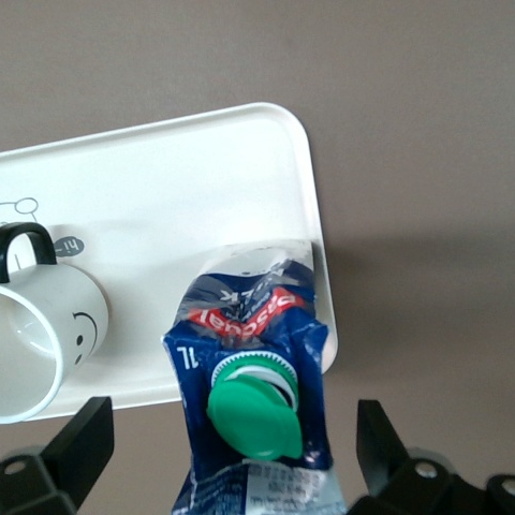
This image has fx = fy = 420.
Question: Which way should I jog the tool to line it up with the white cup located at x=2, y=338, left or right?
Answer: left

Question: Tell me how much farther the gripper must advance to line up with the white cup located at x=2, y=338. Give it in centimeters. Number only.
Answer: 14.9

